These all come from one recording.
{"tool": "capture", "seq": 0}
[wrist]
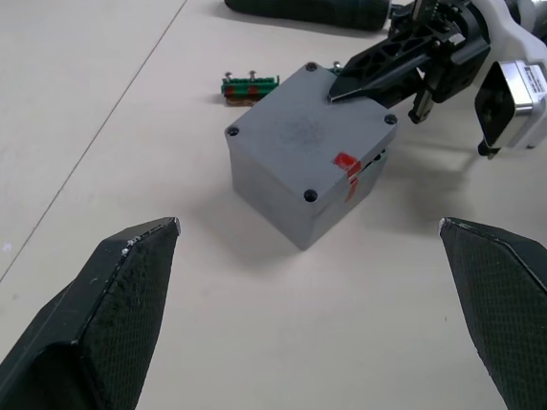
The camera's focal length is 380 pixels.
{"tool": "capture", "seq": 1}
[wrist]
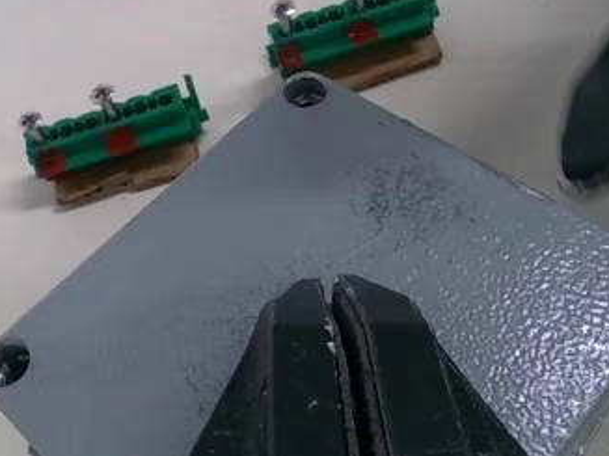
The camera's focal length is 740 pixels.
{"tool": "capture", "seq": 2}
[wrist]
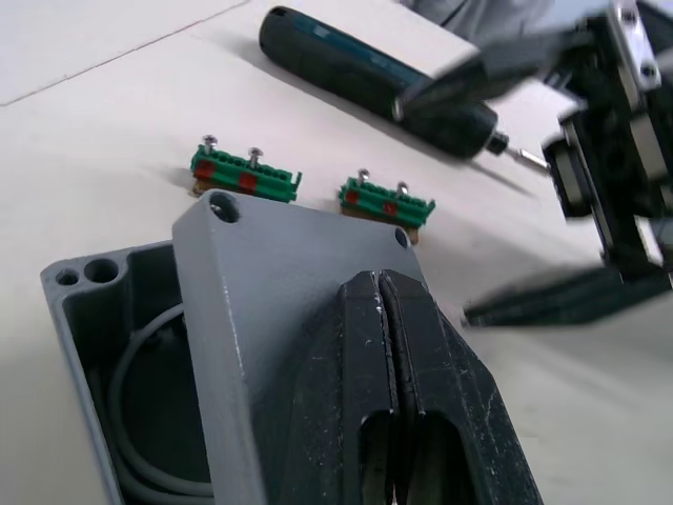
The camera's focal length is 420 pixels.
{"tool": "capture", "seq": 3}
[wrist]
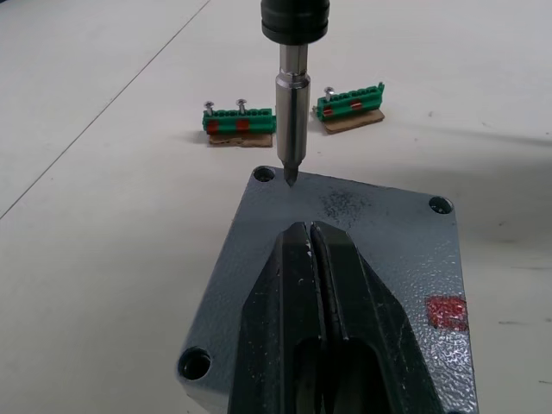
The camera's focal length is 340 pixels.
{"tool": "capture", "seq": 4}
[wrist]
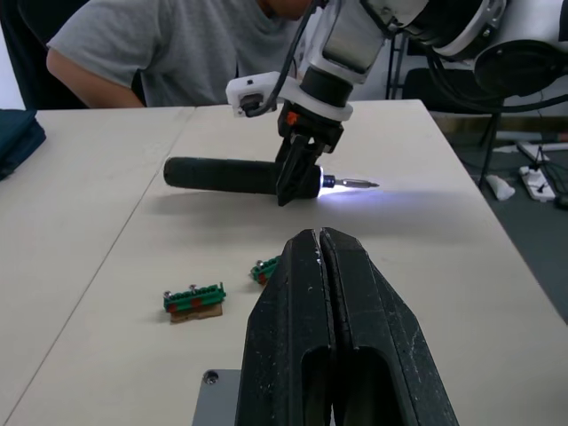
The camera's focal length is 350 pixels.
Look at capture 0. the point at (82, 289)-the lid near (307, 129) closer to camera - the point at (82, 289)
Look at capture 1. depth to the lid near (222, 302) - 11.1 centimeters
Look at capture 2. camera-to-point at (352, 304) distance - 8.1 centimeters
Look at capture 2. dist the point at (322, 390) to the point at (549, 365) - 17.7 centimeters
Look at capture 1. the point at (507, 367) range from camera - 10.1 centimeters
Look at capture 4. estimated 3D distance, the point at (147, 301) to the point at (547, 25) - 37.4 centimeters
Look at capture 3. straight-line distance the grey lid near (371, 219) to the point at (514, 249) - 10.9 centimeters
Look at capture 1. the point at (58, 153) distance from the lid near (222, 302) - 10.2 centimeters
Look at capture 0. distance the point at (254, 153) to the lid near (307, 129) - 3.4 centimeters
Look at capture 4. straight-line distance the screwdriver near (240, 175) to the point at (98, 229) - 16.2 centimeters
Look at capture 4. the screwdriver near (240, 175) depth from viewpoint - 37.4 centimeters
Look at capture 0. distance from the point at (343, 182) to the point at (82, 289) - 16.4 centimeters
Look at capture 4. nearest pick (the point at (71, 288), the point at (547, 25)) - the point at (547, 25)
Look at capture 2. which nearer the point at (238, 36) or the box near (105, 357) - the box near (105, 357)
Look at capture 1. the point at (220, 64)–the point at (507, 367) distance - 15.0 centimeters
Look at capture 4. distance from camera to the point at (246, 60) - 76.7 centimeters
